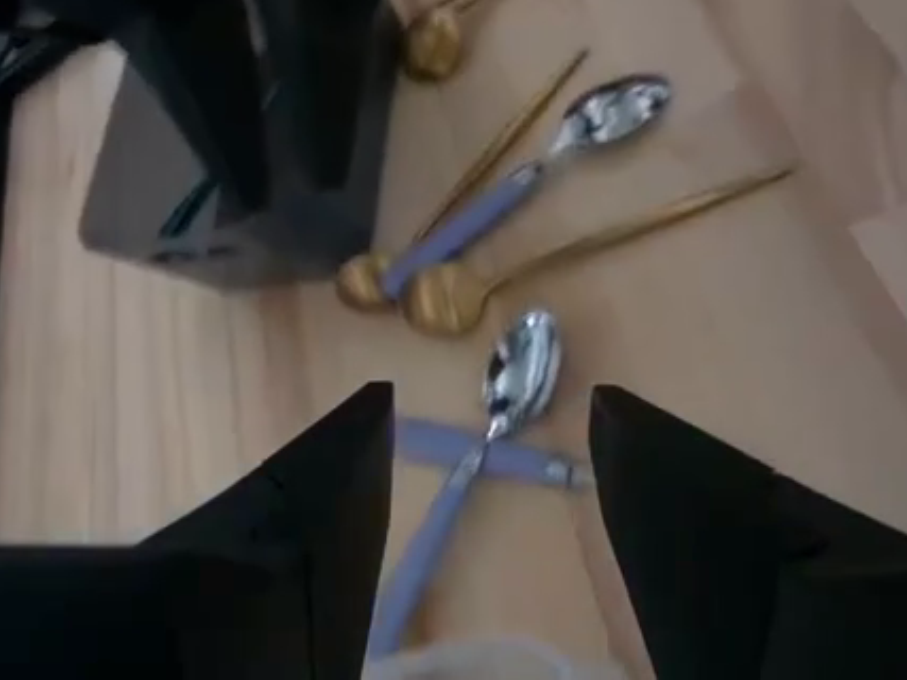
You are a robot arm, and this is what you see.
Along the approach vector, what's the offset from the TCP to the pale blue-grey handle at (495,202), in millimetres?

221

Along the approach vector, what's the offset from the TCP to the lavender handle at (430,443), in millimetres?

163

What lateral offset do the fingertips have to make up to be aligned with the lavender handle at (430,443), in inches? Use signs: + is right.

-0.6

